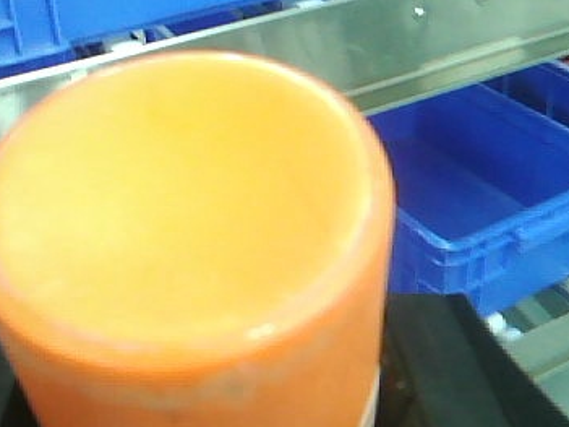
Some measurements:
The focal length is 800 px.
Which one is more distant from the lens: the spot at pixel (561,198) or the orange cylinder at pixel (180,250)?

Probably the spot at pixel (561,198).

Estimate depth: the spot at pixel (359,60). Round it.

22 inches from the camera.

What's the distance from my viewpoint to the spot at pixel (243,46)? Round it.

20 inches or so.

Nearer to camera: the spot at pixel (258,2), or the spot at pixel (172,299)?

That would be the spot at pixel (172,299).

Need depth of the spot at pixel (501,107) from the camera. Round it.

Depth: 45 inches.

Find the distance between the spot at pixel (243,46) and the orange cylinder at pixel (180,250). Round it.

I'd say 17 inches.

